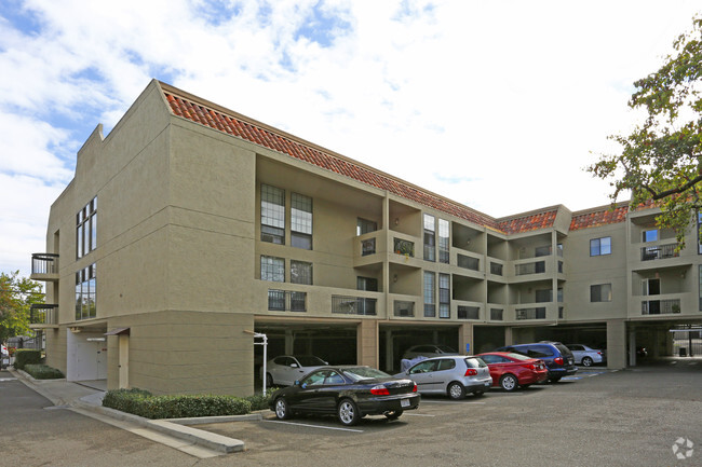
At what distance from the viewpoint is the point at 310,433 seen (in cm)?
1187

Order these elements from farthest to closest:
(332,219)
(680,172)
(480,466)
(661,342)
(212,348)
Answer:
1. (661,342)
2. (332,219)
3. (212,348)
4. (680,172)
5. (480,466)

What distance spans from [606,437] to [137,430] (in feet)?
33.3

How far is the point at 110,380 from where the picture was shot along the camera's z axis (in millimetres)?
20734

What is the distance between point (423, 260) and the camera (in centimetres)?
2683

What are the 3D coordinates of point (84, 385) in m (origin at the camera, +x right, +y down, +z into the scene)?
(-12.93, 7.39, 25.77)

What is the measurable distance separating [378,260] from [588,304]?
16262 mm

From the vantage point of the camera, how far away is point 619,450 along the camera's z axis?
9.11 meters

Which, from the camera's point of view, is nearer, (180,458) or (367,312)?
(180,458)

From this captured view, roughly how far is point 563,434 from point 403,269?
1627cm

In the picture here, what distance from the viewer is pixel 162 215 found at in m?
16.9

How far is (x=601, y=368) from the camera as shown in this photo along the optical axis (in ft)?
102

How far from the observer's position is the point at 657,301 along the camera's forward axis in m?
29.8

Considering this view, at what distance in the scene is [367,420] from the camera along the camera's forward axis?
13.5 meters

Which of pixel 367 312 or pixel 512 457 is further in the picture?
pixel 367 312

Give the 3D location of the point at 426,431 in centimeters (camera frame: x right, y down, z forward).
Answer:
(163, 432, 1155)

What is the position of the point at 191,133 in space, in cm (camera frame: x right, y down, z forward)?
(-521, -328, 1734)

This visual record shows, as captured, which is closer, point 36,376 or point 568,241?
point 36,376

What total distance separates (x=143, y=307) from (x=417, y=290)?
1329 centimetres

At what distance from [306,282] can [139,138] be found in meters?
9.15

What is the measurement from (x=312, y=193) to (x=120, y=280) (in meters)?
8.82

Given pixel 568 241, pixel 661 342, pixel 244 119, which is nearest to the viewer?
pixel 244 119

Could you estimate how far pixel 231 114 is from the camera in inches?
794
